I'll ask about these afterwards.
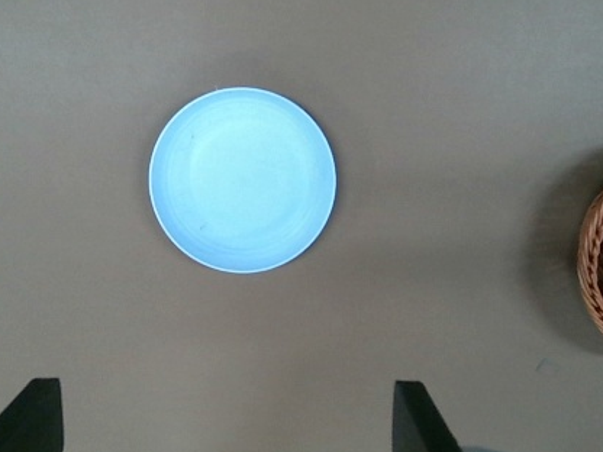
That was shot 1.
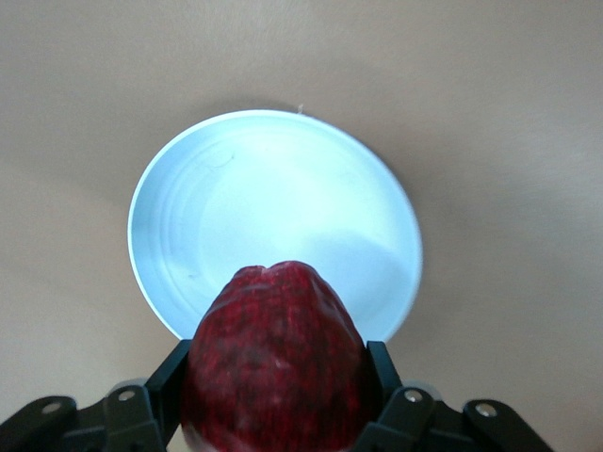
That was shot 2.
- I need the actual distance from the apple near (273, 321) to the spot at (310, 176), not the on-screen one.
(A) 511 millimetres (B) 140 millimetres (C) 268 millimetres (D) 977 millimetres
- (B) 140 millimetres
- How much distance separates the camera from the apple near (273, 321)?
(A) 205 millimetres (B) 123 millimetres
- (B) 123 millimetres
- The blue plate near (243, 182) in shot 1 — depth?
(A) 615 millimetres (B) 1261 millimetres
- (A) 615 millimetres
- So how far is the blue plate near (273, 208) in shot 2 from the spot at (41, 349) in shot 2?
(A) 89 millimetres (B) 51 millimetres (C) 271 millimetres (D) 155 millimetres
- (C) 271 millimetres
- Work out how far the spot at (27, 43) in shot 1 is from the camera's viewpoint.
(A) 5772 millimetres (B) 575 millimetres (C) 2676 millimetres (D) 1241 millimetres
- (B) 575 millimetres
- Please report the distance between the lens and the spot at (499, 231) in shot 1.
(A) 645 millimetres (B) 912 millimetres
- (A) 645 millimetres
